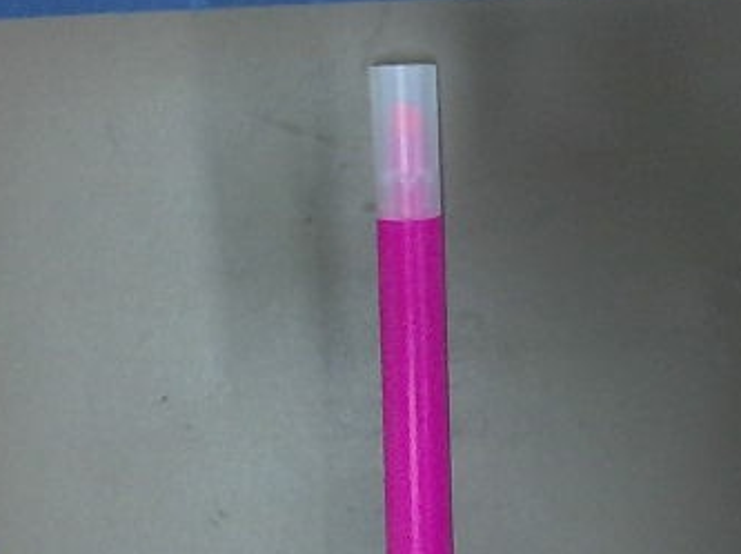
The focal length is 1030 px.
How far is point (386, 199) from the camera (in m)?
0.23
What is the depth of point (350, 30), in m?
0.23
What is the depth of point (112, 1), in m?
0.24
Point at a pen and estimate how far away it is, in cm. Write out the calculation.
Location: (403, 90)
Edges: (381, 345), (445, 343)
Apparent size = sqrt((445 - 381)**2 + (345 - 343)**2) = 64 px
Real size ~ 1.4 cm
Depth = focal length * real size / apparent size = 1030 * 1.4 / 64 = 22.5 cm
